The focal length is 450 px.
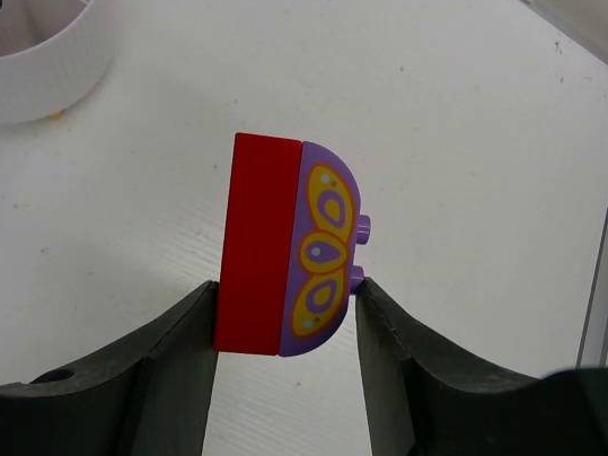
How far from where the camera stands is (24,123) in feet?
1.005

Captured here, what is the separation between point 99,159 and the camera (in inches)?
12.46

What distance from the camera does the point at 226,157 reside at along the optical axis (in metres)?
0.346

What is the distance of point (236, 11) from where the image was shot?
0.378 metres

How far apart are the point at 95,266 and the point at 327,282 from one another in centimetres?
22.6

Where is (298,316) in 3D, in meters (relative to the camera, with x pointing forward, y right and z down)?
(0.130, -0.002, 0.026)

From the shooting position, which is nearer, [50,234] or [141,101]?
[50,234]

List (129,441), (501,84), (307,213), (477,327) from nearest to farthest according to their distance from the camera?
(129,441) < (307,213) < (477,327) < (501,84)

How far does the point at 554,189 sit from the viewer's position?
0.447 meters

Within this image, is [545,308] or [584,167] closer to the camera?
[545,308]

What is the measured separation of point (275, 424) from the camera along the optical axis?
0.313m

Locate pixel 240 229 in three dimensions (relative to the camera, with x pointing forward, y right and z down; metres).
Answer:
(0.127, -0.018, 0.000)

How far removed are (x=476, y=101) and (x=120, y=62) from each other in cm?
32.7

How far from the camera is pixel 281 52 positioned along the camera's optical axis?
1.255ft

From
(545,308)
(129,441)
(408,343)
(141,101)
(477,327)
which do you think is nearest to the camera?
(129,441)

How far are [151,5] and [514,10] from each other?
1.257ft

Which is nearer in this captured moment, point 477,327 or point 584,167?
point 477,327

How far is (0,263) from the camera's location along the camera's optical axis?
0.930 ft

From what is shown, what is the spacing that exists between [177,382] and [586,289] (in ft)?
1.485

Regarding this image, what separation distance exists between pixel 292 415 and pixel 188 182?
0.186 metres

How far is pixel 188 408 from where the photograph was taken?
103 millimetres

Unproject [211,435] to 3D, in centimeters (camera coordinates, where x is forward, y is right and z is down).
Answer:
(29.9, -6.2, 14.0)

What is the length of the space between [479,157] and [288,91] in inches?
7.63
